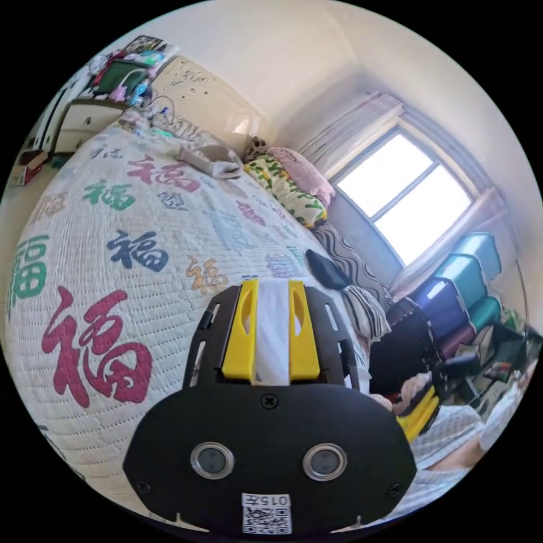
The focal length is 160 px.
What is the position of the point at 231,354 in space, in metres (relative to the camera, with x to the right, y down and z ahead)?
(-0.020, 0.036, 0.068)

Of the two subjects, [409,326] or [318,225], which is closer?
[409,326]

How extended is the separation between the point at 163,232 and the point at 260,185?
3.972ft

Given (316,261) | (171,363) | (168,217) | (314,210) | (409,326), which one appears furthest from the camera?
(314,210)

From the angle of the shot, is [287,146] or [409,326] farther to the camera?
[287,146]

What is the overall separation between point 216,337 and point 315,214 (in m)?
1.453

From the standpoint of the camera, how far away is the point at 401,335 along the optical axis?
36.68 inches

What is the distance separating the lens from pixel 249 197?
691 mm

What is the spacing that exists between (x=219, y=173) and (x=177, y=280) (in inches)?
22.28

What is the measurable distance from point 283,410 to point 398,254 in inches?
84.36

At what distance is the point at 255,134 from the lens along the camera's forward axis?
154.2 centimetres

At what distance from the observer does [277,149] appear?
1461mm

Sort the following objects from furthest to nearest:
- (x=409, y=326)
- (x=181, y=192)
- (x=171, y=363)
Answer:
(x=409, y=326) > (x=181, y=192) > (x=171, y=363)

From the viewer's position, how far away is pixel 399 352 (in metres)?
0.924

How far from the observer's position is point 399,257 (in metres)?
1.442

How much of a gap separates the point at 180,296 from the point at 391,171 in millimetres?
2576

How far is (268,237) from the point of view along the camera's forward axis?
534mm

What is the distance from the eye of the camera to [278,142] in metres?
1.784

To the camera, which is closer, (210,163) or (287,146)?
(210,163)

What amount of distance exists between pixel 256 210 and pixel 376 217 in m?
1.767

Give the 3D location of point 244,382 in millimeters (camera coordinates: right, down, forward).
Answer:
(-13, 47, 60)

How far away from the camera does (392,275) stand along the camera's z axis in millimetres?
1466

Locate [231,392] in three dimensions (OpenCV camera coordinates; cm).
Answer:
(-1.5, 4.2, 4.7)
